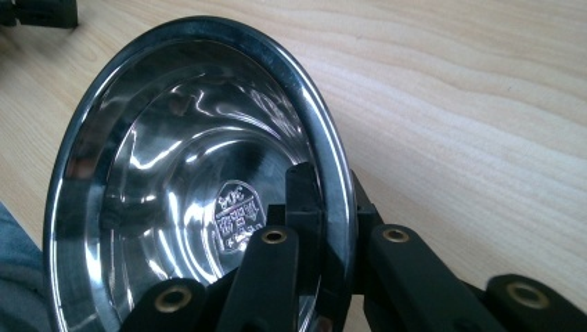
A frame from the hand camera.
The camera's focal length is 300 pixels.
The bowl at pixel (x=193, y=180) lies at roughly 17.2cm from the camera.
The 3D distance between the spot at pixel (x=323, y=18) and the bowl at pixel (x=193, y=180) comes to 13.9cm.
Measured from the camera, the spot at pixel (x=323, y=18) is 20.6cm away.
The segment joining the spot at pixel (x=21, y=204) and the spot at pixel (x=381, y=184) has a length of 25.1cm.
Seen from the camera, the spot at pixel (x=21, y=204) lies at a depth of 21.6cm.
